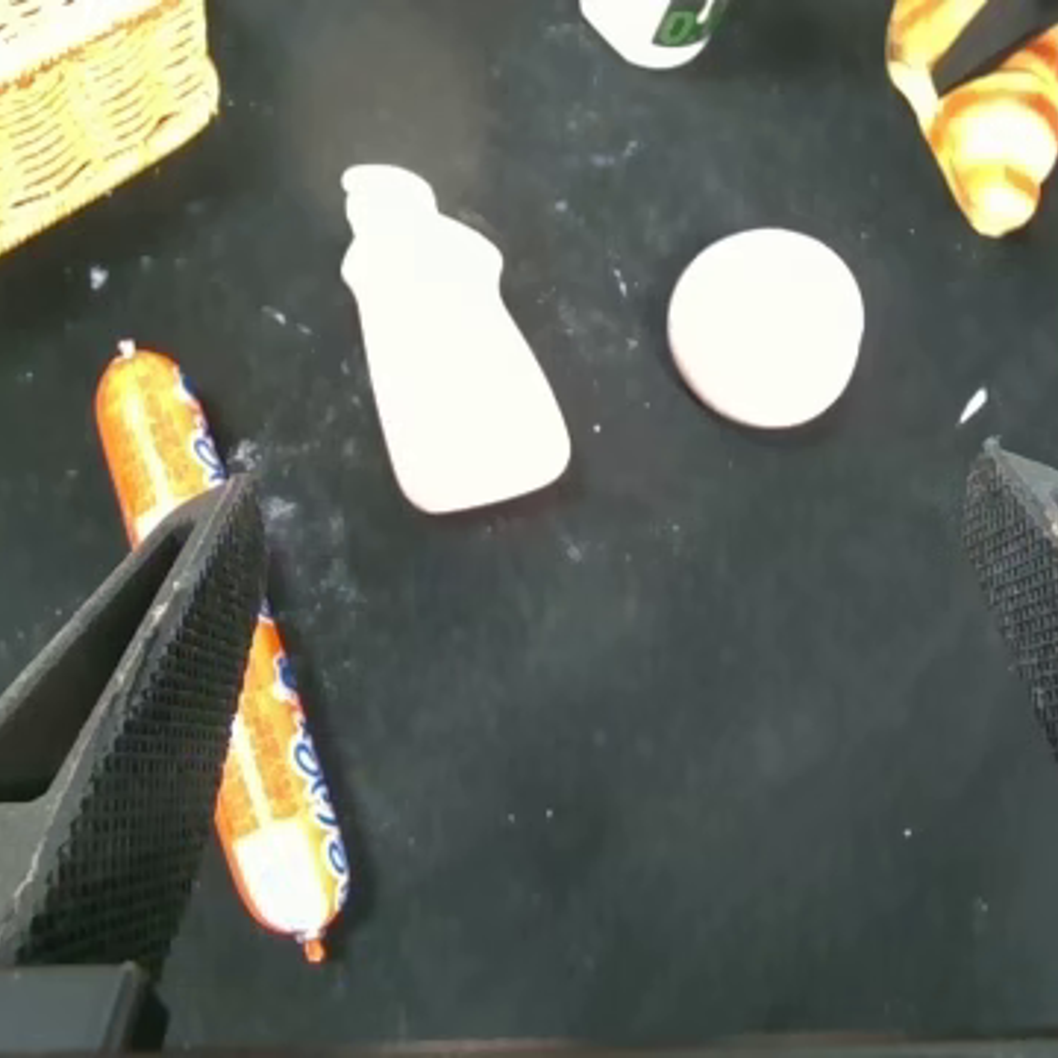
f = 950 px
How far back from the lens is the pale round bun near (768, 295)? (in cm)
About 32.2 centimetres.

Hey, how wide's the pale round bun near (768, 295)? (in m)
About 0.066 metres.

